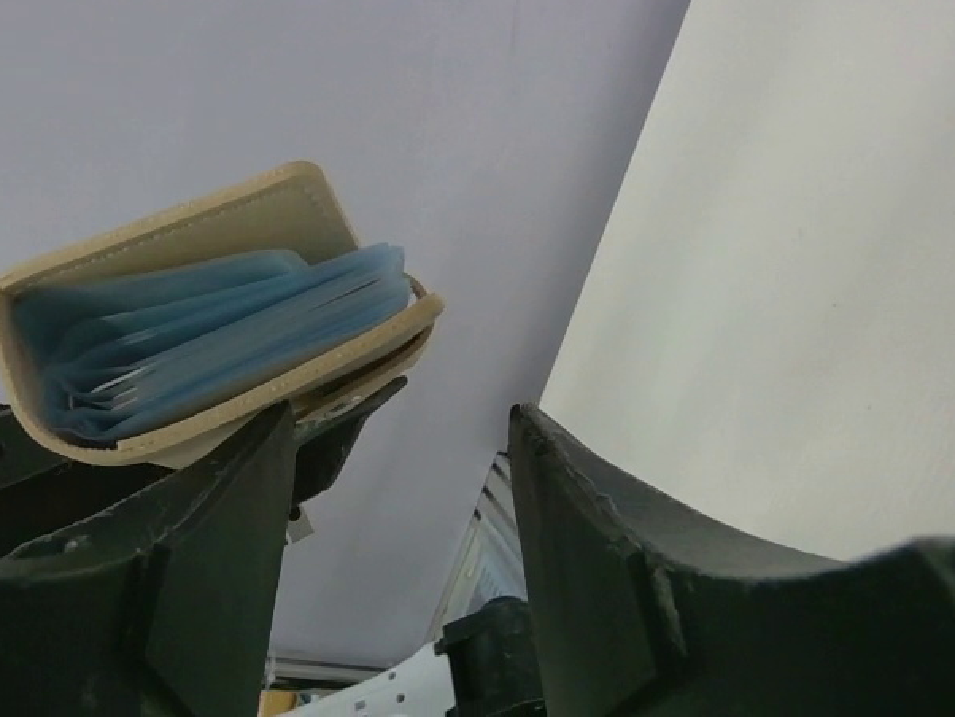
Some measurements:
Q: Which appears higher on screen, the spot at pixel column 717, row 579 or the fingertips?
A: the fingertips
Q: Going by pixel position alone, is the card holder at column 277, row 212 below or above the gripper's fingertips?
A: above
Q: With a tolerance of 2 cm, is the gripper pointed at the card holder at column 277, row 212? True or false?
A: false
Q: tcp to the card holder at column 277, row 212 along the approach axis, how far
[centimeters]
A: 0.9 cm
